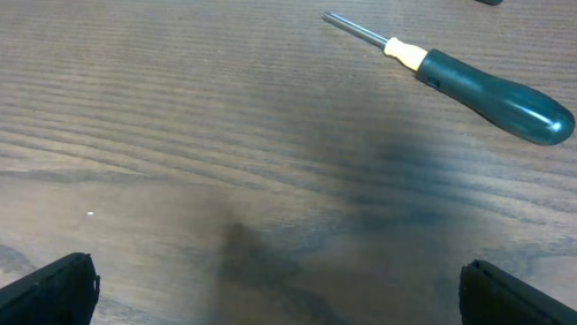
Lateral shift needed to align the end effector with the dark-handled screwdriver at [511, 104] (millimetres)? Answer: 113 millimetres right
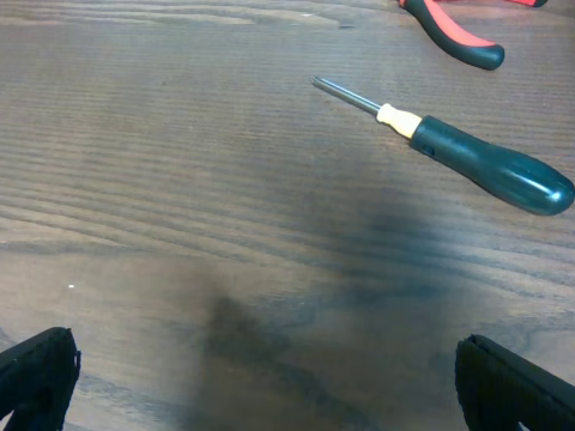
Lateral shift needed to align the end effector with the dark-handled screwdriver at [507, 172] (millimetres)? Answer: 112 millimetres right
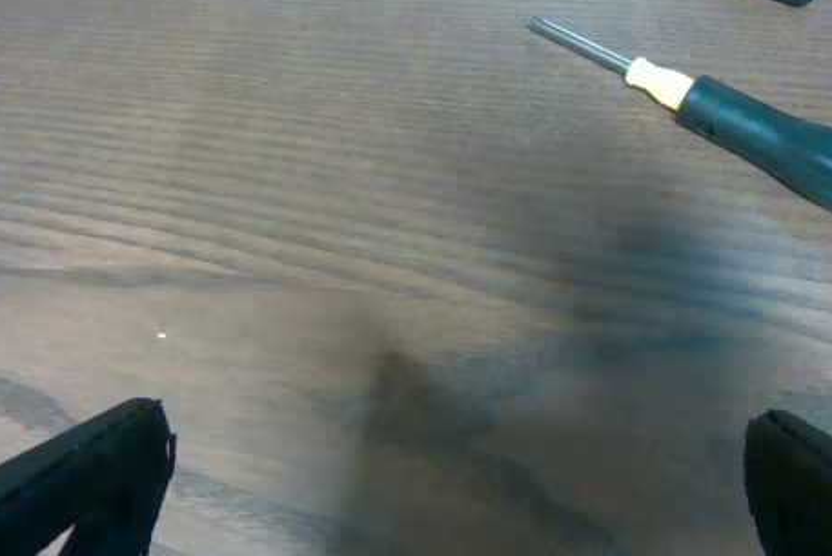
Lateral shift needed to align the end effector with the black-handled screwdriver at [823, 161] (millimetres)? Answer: 112 millimetres right
